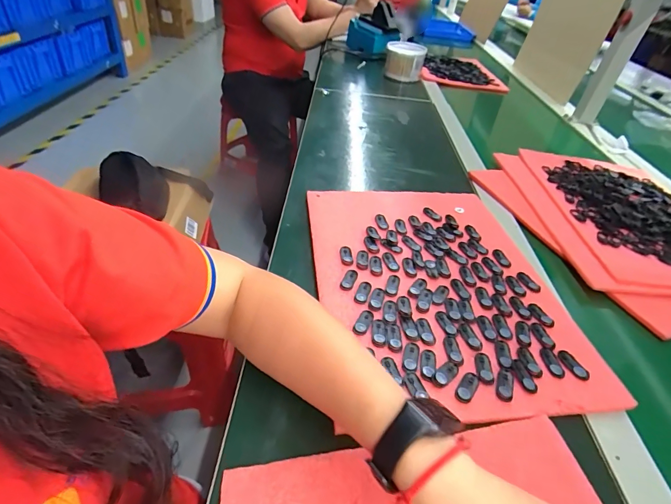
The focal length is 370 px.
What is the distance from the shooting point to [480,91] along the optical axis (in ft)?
3.70

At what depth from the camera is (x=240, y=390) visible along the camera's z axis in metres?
0.30

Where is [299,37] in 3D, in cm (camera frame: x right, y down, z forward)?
(-13.9, -83.6, 145.9)

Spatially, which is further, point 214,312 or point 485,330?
point 485,330

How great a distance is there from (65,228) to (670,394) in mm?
703

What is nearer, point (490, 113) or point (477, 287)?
point (477, 287)

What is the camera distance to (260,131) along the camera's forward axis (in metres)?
1.63

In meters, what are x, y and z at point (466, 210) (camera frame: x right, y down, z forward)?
(0.194, -0.061, 0.554)

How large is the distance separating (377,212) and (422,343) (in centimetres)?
22.2

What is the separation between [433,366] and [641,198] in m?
0.54

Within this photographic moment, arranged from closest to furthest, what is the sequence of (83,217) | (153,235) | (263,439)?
(83,217), (153,235), (263,439)

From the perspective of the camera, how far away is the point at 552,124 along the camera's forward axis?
3.451 ft

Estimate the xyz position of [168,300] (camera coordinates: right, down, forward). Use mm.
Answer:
(-108, 31, 242)

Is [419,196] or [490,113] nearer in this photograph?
[419,196]

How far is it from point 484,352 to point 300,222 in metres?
0.28

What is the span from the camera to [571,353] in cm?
36.5

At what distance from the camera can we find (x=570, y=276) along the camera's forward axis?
48.6 cm

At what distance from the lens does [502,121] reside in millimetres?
1153

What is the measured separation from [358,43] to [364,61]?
127 mm

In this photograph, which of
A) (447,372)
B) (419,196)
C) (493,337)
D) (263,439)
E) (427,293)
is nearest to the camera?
(263,439)

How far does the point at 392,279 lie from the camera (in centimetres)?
42.3

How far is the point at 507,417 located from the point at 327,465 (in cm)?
15.6

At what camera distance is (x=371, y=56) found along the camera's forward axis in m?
1.26
